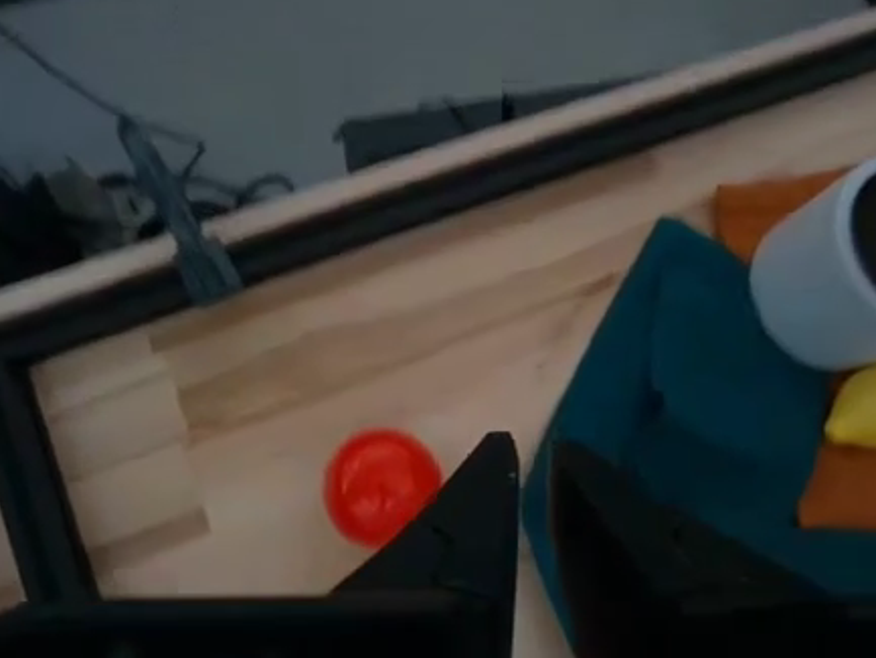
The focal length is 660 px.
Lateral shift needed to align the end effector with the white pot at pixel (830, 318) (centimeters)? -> About 16.7 centimeters to the right.
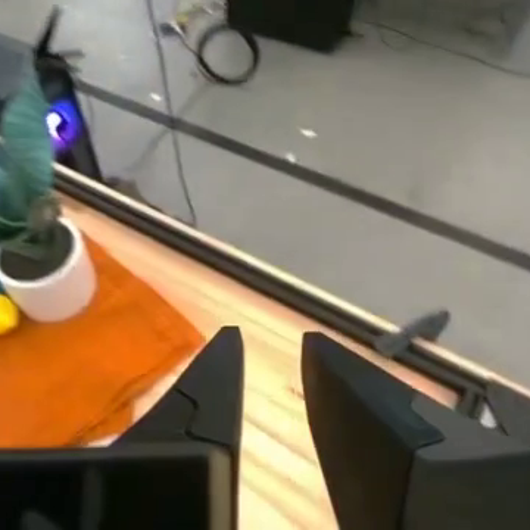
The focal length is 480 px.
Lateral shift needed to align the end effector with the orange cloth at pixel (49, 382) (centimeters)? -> About 18.4 centimeters to the left.
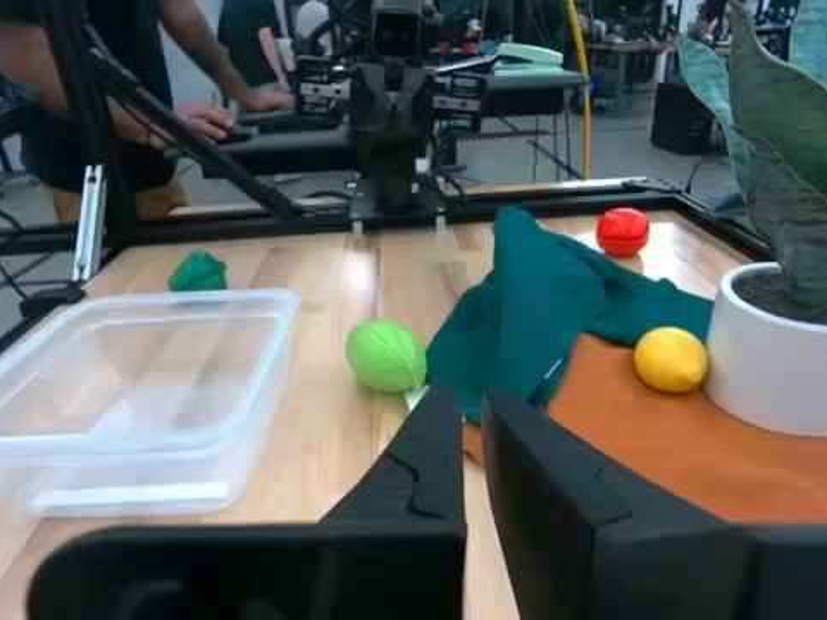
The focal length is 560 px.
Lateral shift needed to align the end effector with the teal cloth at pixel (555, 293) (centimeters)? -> About 10.9 centimeters to the right.
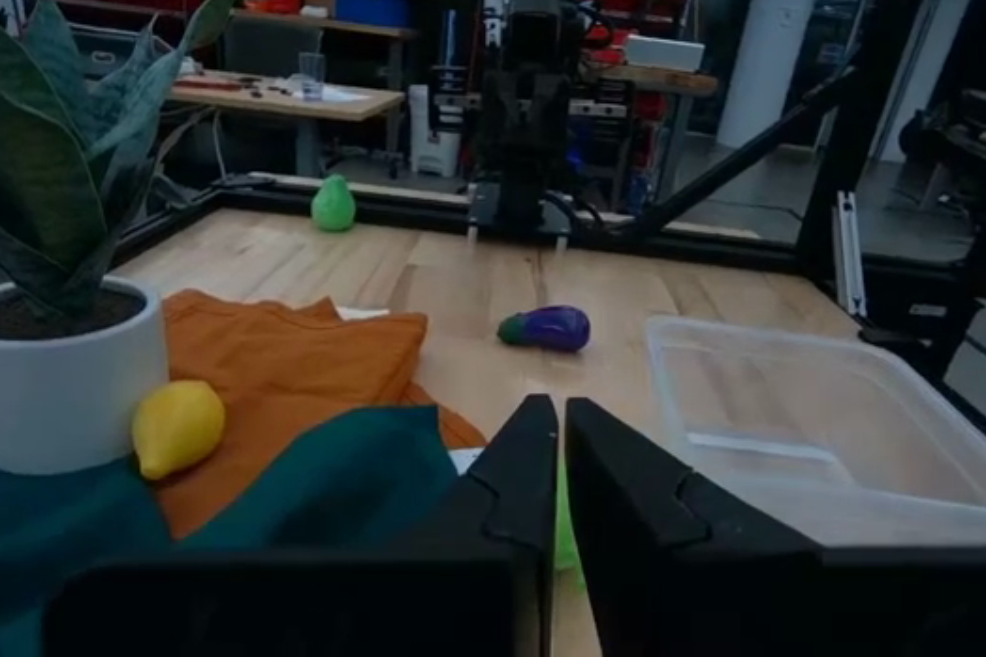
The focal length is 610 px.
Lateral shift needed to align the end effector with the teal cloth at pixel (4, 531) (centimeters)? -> About 23.9 centimeters to the left.
